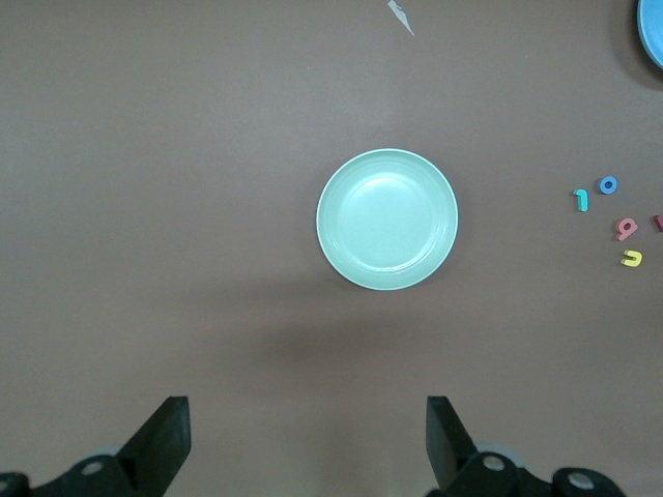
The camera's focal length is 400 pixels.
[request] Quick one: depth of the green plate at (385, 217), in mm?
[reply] 577
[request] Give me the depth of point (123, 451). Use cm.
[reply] 11.5
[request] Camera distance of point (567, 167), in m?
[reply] 0.579
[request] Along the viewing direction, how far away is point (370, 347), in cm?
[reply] 61.3
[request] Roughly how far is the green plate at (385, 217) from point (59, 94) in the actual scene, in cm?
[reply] 48.0
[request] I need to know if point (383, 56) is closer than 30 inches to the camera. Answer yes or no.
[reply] yes
